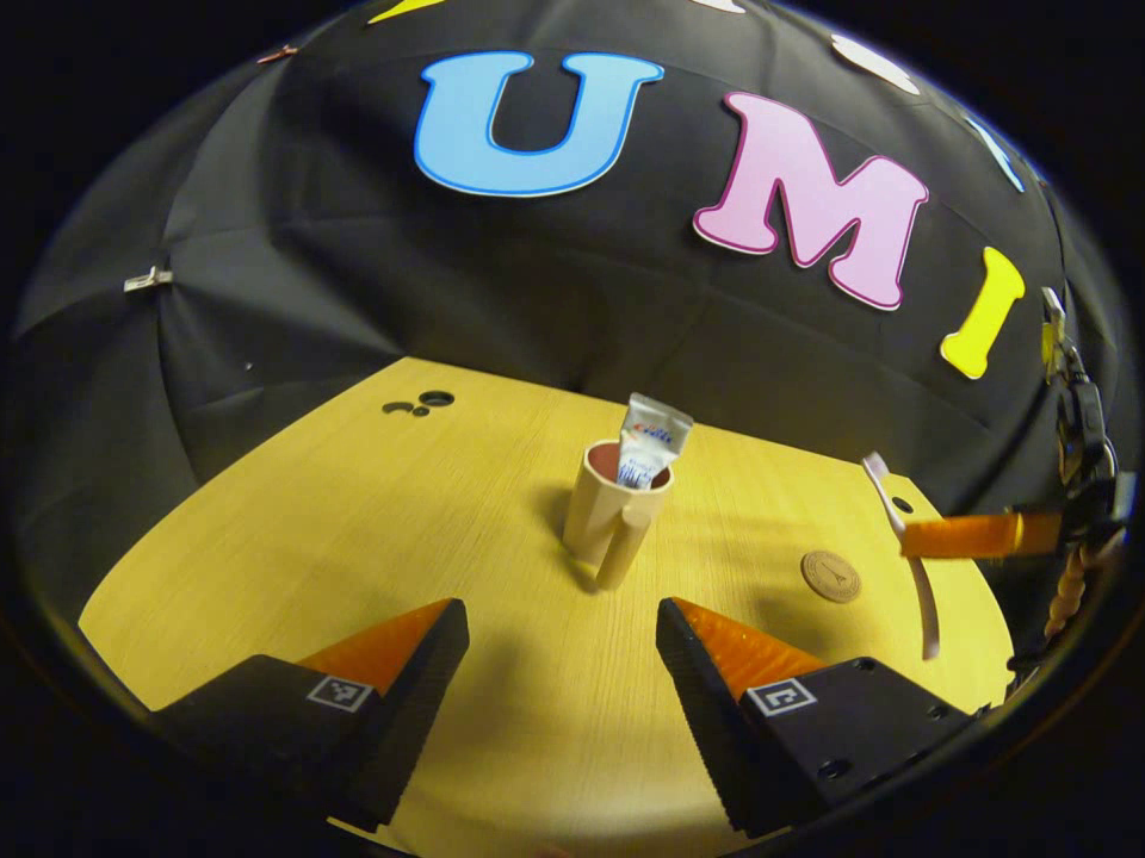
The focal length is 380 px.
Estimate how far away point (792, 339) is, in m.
0.460
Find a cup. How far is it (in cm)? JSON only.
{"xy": [608, 549], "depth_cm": 25.0}
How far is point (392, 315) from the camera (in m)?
0.563
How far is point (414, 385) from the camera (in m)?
0.543
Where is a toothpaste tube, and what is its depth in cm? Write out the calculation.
Location: (656, 427)
Edge pixels: (620, 435), (675, 458)
Apparent size = sqrt((675 - 620)^2 + (458 - 435)^2) = 60 px
Actual size ≈ 4.4 cm
Distance = focal length * actual size / apparent size = 380 * 4.4 / 60 = 27.9 cm
